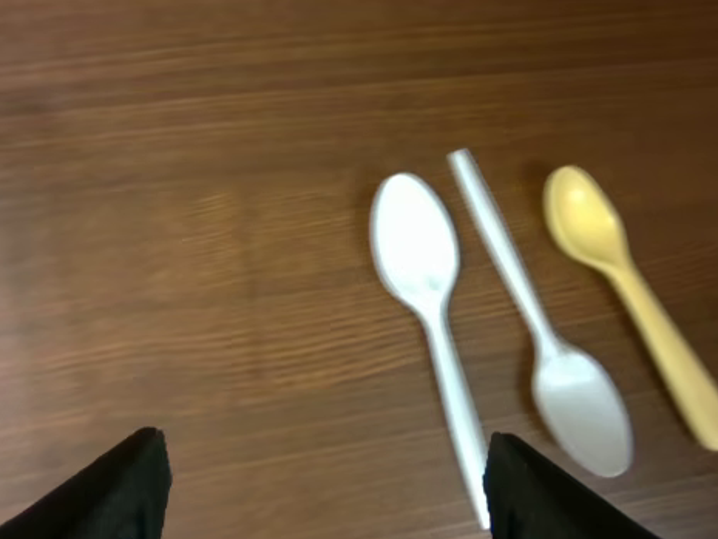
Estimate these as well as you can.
Please report the distance between the lens and the surface at (570, 422).
1: 0.462m
2: 0.122m
3: 0.238m

3

Find the distance between the surface at (209, 59) and the camera.
1: 0.117m
2: 0.057m
3: 0.238m

3

What's the depth to the surface at (391, 79)?
1: 0.254m
2: 0.161m

1

